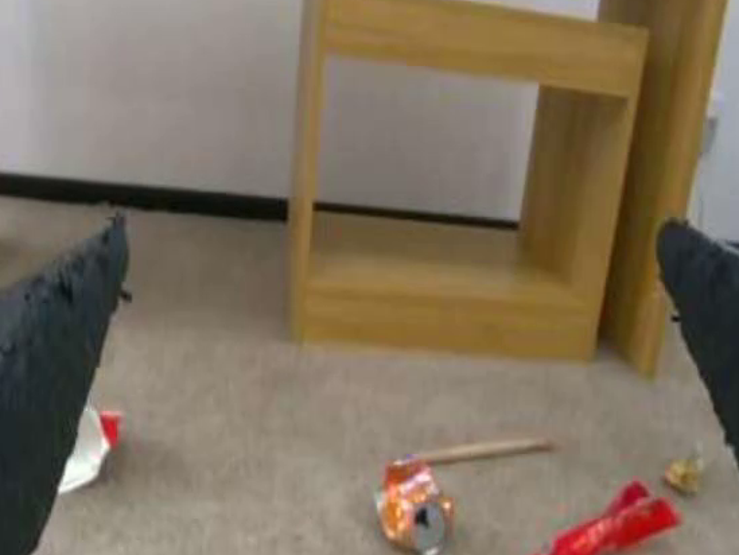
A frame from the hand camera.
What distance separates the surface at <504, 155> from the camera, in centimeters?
176.4 cm
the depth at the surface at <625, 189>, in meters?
1.315 m
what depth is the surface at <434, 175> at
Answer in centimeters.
174.4 cm
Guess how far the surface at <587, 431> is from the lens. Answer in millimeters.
1055 mm
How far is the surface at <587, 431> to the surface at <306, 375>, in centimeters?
46.2 cm
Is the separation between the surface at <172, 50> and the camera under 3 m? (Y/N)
Y
